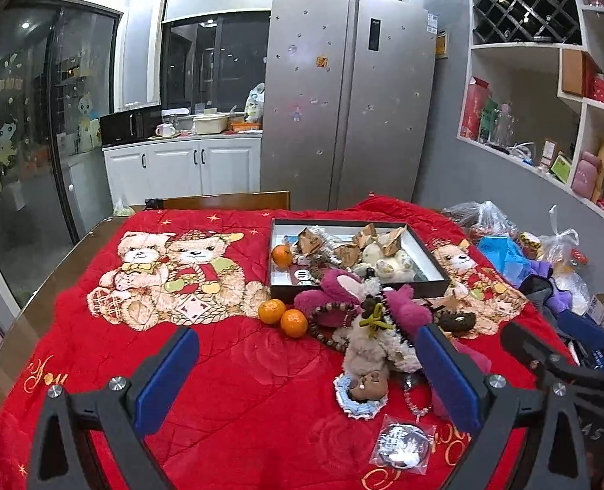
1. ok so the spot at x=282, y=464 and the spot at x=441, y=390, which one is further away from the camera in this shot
the spot at x=282, y=464
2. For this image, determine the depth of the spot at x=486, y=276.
44.1 cm
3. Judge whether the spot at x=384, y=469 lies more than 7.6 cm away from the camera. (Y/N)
Y
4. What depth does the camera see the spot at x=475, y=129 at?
92.5 cm
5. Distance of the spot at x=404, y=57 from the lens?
102.3 cm
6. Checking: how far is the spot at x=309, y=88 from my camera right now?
113.2 cm
